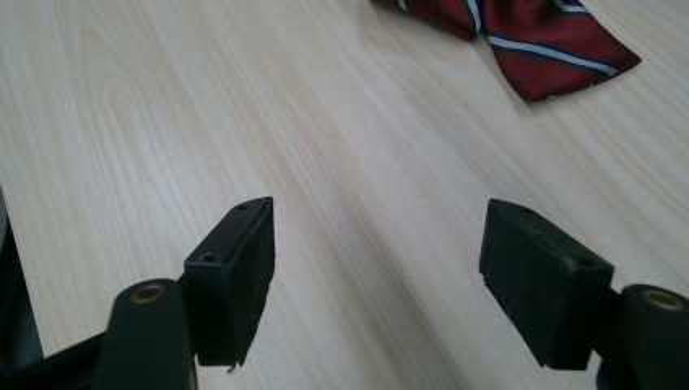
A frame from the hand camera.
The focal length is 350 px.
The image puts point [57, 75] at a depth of 19.9 cm.
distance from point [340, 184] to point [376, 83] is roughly 5.7 cm
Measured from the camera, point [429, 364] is 14.1 cm away.
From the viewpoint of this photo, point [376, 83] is 18.2 cm away.
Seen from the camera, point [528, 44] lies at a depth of 17.2 cm.
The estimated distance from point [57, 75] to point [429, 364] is 24.6 cm.
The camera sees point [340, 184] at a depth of 16.7 cm.
